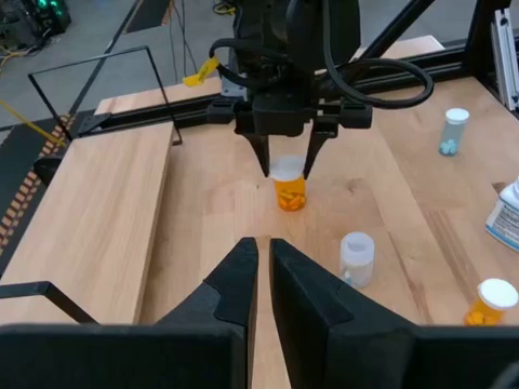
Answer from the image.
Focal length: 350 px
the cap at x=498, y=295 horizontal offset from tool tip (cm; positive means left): -21.1
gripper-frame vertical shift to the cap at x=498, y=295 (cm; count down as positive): 11.7
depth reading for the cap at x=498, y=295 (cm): 28.5
